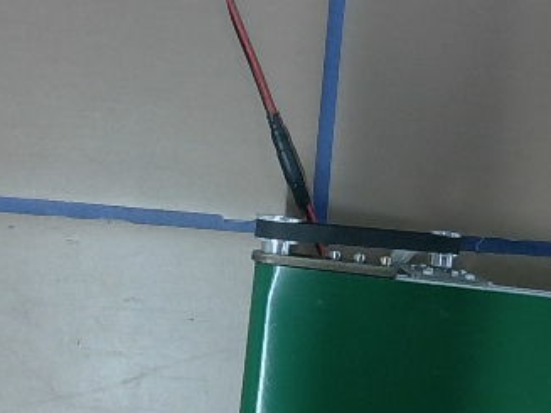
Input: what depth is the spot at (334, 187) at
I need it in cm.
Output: 50.4 cm
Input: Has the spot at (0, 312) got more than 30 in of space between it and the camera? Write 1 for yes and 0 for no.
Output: 0
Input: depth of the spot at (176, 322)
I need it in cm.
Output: 51.1 cm
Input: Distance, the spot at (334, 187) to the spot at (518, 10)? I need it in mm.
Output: 159 mm
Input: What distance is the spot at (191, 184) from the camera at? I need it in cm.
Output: 50.8 cm
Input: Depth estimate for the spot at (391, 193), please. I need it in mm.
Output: 503 mm
